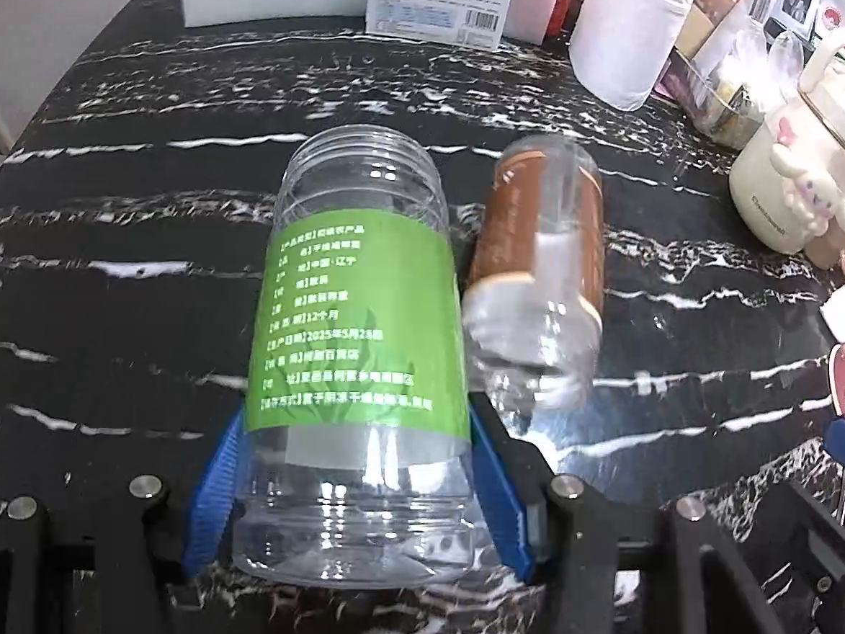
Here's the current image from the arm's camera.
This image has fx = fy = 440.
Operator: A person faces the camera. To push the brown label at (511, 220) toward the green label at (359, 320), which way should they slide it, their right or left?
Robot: right
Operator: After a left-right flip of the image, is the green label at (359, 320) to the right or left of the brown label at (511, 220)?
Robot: right
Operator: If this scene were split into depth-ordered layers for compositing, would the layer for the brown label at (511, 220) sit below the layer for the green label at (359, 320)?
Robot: yes
